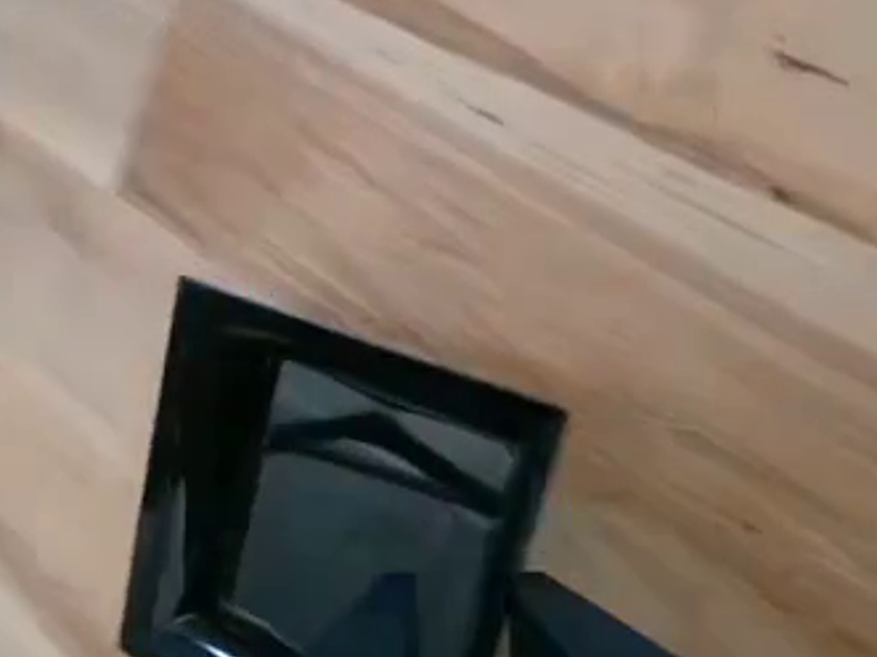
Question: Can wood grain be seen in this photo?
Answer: Yes, wood grain is clearly visible.

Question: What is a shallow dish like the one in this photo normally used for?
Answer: Holding or serving food

Question: Tell me the distance from the viewpoint to the square plate located at (335, 576). Reply in plain English.
Answer: Its depth is about 13.0 centimeters.

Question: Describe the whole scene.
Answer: A glossy black dish with straight sides and a raised rim sits on a light brown wooden surface with visible grain and a few dark marks. The dish is empty, and its shiny base shows reflections. Part of a dark object, probably the gripper, shows at the bottom edge.

Question: Test item: indicate whether the square plate located at (335, 576) is located left or right of the gripper. Reply in plain English.
Answer: Left for the square plate located at (335, 576).

